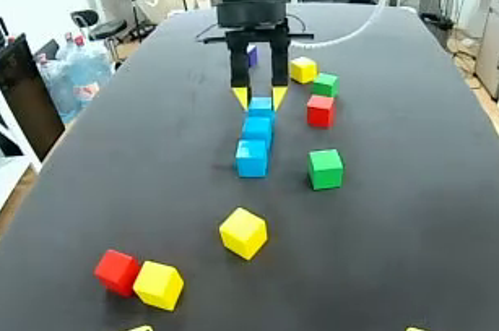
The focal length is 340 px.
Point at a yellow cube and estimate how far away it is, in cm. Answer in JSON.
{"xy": [246, 234], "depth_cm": 30.4}
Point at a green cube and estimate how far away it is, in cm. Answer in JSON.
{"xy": [324, 161], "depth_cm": 35.9}
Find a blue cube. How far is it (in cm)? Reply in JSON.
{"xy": [252, 156], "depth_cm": 37.0}
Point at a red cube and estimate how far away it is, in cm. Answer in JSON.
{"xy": [116, 270], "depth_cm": 28.3}
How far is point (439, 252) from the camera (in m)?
0.307
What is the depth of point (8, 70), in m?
1.258
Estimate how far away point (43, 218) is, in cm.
36.4
